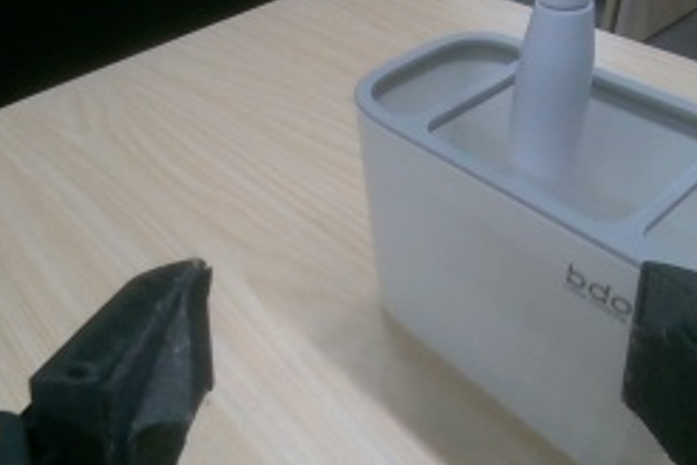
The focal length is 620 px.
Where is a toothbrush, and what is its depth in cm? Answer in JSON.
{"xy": [551, 89], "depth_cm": 18.5}
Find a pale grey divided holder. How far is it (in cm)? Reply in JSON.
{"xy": [511, 253], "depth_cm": 18.9}
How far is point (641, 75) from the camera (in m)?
0.439
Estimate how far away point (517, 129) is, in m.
0.200
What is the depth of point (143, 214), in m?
0.358
